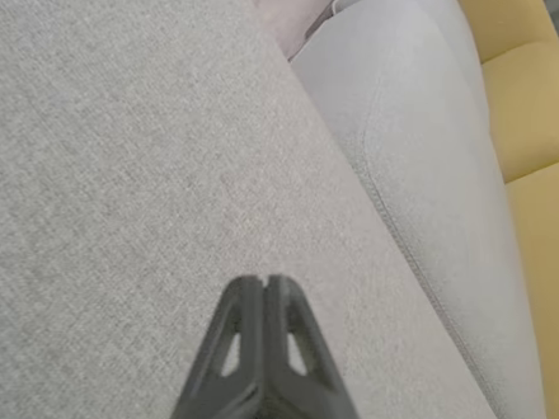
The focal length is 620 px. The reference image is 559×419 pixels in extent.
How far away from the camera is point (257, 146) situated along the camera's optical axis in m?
0.30

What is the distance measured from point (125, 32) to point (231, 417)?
0.682ft

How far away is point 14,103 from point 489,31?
9.136 ft

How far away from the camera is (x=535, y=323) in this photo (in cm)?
114.7

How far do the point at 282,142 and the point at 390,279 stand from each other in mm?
123

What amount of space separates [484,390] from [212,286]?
60.2 cm

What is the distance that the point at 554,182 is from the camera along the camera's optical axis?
5.199 ft

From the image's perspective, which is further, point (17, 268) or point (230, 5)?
point (230, 5)

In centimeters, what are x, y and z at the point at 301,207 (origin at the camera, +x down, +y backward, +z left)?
(-0.1, -31.6, -1.1)

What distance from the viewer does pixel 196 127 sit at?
25.9 centimetres

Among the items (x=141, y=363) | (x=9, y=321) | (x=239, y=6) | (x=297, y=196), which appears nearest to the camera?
(x=9, y=321)

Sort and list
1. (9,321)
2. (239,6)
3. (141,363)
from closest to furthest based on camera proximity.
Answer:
(9,321)
(141,363)
(239,6)

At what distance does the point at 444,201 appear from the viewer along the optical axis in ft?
2.44

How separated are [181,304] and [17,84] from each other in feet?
0.28

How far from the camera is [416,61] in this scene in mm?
1039

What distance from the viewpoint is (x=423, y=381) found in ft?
1.18

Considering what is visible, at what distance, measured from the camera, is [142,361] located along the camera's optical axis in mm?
180

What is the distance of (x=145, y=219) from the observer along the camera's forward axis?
0.679ft

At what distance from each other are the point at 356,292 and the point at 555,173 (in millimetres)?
1452

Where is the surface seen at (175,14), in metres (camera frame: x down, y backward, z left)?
(-0.090, -0.292, 0.048)

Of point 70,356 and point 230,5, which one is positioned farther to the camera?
point 230,5

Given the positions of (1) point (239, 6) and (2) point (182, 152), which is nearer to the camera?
(2) point (182, 152)

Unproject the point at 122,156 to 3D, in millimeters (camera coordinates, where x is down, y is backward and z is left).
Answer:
(-18, -211, 53)
